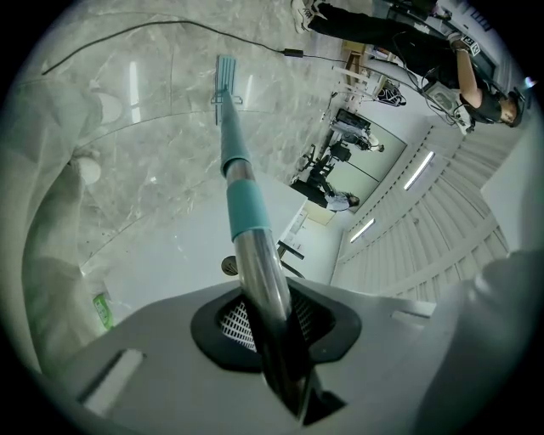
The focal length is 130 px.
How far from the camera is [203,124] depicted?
0.506 m

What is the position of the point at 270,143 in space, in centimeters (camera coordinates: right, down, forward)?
(-1.4, -72.3, 116.9)

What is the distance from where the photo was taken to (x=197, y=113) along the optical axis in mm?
443

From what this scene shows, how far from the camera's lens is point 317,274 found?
13.630 feet

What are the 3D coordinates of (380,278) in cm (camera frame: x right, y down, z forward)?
(255.4, 147.4, 232.0)

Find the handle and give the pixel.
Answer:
[247, 212]

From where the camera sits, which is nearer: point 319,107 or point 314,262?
point 319,107

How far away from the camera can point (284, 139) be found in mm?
1371

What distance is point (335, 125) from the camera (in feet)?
9.721

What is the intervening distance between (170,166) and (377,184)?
240.39 inches

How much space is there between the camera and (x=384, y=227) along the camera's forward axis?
311.3cm

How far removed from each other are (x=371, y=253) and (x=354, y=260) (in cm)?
72.7

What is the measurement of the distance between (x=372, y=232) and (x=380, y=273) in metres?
1.561

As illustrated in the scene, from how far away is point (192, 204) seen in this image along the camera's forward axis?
75.5cm

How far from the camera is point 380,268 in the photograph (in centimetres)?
251.7

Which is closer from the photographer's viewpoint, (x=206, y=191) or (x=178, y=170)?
(x=178, y=170)

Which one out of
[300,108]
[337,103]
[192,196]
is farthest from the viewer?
[337,103]

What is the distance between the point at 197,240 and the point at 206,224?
115 millimetres
